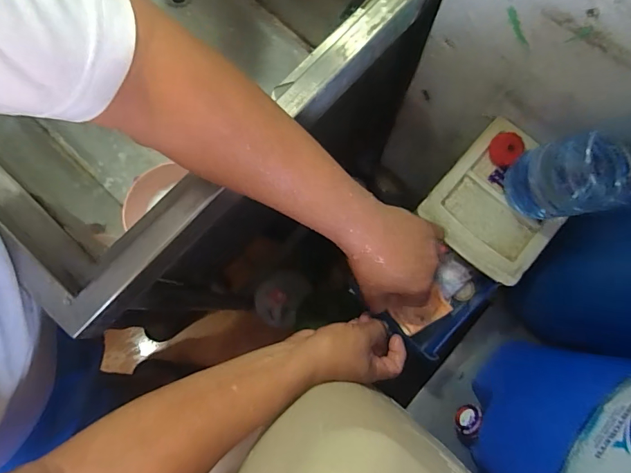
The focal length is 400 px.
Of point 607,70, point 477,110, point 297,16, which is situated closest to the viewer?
point 607,70

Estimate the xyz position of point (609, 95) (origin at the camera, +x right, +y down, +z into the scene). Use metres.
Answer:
(0.269, -0.129, 0.364)

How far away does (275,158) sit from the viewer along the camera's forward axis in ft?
0.986

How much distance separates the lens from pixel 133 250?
366 mm

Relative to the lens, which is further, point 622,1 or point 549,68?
point 549,68

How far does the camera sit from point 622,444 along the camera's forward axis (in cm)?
27.3

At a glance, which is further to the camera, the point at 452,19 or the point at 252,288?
the point at 252,288

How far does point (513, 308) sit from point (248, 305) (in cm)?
62.5

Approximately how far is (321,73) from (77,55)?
0.230 meters

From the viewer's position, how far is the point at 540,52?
1.250 ft

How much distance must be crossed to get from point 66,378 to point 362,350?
17.98 inches

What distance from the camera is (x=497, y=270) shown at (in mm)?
443

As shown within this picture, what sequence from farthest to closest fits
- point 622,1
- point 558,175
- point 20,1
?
point 558,175
point 622,1
point 20,1

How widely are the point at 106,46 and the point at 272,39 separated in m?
0.736

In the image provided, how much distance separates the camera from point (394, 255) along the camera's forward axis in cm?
35.4

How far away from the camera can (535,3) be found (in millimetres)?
344

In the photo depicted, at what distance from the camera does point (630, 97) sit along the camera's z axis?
0.352 m

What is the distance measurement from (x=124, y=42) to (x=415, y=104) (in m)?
0.439

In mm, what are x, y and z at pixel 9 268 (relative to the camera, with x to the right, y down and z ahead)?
(-267, 28, 352)

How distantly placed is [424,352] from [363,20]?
1.182 feet

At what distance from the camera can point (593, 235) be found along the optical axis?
39.6 cm

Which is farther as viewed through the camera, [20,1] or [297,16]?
[297,16]

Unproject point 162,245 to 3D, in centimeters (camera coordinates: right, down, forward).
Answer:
(-13.9, 0.8, 36.5)
